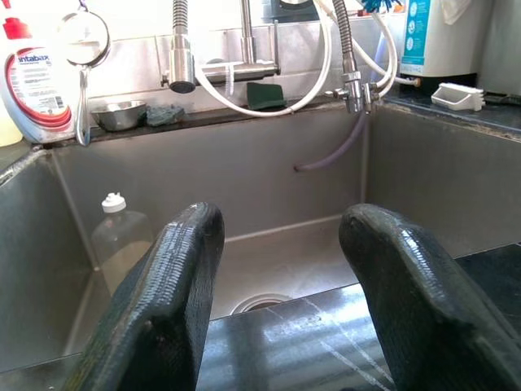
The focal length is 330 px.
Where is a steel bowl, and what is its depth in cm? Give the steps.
Location: (115, 117)
Endpoints: (95, 119), (146, 113)
Apparent span = √((146 - 95)² + (119 - 113)²) = 51 px
Physical span ≈ 7.1 cm
Distance = focal length × physical span / apparent span = 330 × 7.1 / 51 = 45.9 cm
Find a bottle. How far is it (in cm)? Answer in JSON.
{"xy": [31, 93], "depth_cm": 43.6}
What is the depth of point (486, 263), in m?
0.13
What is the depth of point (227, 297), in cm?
48.7
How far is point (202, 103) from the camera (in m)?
0.54
